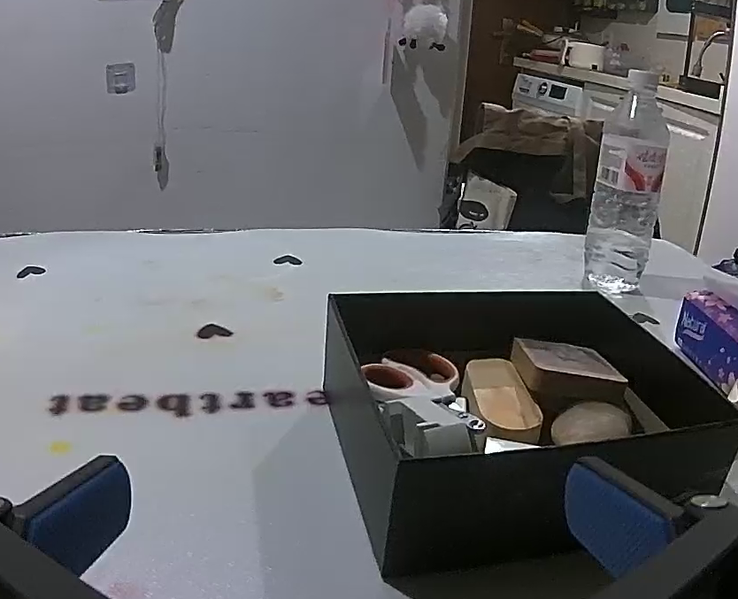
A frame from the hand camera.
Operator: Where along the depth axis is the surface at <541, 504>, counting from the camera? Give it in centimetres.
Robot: Its depth is about 28.5 cm.
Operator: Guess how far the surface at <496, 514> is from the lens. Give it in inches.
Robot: Depth: 11.1 in.
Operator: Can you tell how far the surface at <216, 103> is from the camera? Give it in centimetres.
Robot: It's about 120.2 cm away.
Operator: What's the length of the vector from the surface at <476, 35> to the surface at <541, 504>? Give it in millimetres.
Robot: 3373 mm or so.
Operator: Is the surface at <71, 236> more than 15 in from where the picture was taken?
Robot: yes
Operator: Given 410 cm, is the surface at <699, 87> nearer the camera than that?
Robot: yes
